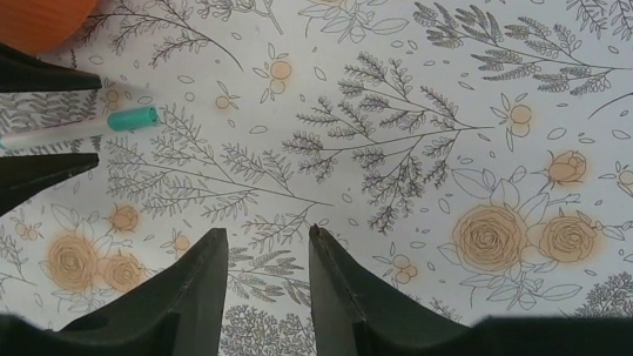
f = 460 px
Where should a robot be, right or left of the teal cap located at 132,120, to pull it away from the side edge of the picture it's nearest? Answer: right
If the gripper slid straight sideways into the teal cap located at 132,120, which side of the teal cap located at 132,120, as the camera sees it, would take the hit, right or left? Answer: right
